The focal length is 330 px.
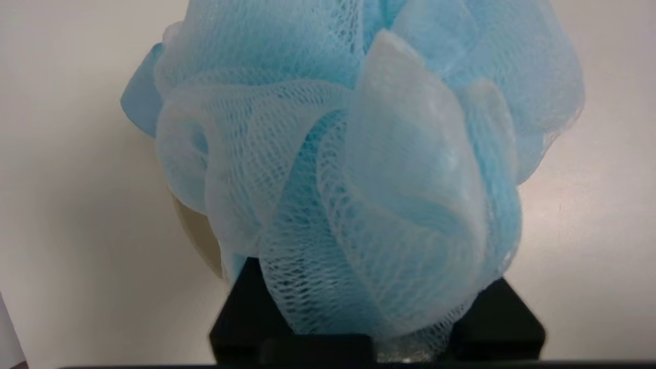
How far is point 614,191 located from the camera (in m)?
0.222

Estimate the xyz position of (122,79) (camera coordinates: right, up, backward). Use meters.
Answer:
(-0.154, 0.078, -0.251)

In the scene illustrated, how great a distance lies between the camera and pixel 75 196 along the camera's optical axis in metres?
0.256

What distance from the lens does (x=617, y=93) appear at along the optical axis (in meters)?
0.218

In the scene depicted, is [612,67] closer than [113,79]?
Yes

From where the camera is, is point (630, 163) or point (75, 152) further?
point (75, 152)

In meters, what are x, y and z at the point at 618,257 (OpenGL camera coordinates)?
(0.202, -0.052, -0.225)

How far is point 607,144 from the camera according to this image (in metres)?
0.221

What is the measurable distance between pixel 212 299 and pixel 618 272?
0.288m

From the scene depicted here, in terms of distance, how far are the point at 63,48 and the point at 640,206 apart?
0.435 m

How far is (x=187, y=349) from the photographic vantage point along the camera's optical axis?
255 millimetres

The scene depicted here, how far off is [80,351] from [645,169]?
0.434 metres

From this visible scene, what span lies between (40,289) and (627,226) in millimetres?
436

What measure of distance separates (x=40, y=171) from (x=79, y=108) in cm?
5.9

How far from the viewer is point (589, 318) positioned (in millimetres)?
230

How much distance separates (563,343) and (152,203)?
0.316 m

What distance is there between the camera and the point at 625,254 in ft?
0.736

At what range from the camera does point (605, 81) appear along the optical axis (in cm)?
21.8

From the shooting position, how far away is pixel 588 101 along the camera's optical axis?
220 millimetres

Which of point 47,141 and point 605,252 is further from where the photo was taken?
point 47,141

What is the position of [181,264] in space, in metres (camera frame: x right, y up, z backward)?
(-0.109, -0.062, -0.249)
